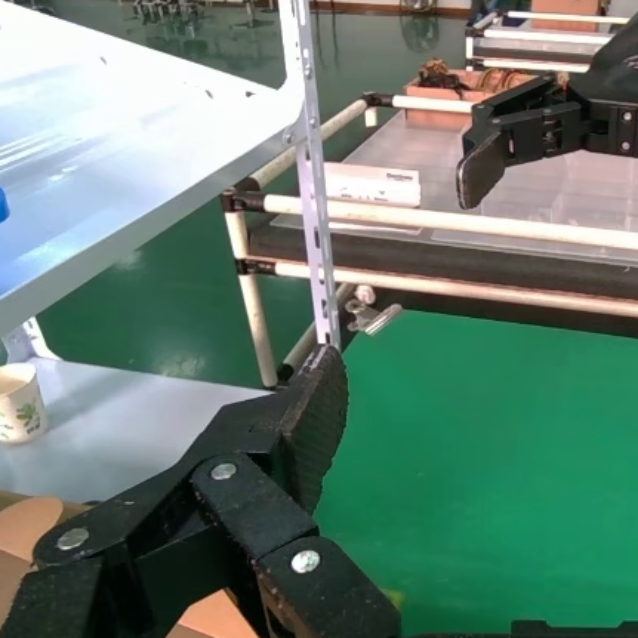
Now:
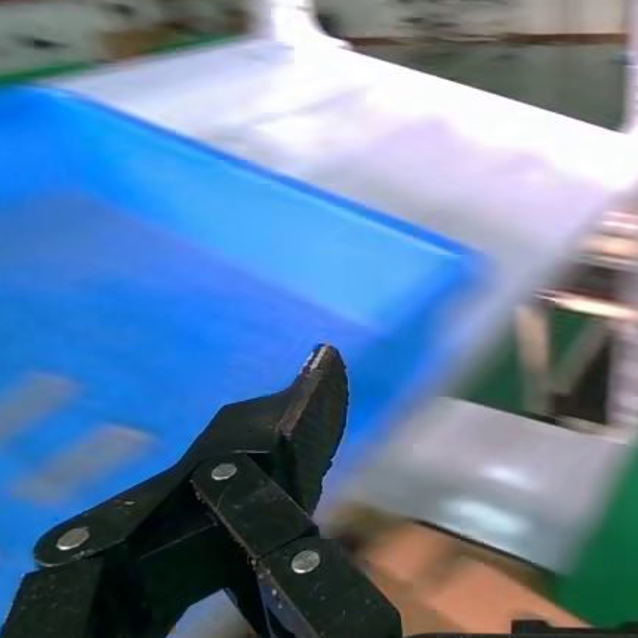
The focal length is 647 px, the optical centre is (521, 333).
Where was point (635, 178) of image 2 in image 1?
[281, 131]
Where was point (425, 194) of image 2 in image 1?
[27, 143]
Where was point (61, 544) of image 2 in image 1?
on the gripper
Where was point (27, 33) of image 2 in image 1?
out of view
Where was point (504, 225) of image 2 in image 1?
[114, 174]
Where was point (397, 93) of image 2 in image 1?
[9, 35]
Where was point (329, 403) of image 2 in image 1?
on the gripper
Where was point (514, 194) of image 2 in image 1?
[137, 144]
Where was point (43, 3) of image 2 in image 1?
out of view
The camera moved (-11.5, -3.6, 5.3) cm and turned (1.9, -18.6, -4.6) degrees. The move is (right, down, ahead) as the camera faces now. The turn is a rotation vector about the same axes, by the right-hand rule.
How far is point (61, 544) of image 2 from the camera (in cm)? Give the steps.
Same point in image 1: it moves with the camera, so can't triangulate
Estimated depth ≈ 9.1 cm
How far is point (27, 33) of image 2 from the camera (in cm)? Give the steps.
Same point in image 1: out of view, so can't triangulate
Estimated depth ≈ 260.7 cm
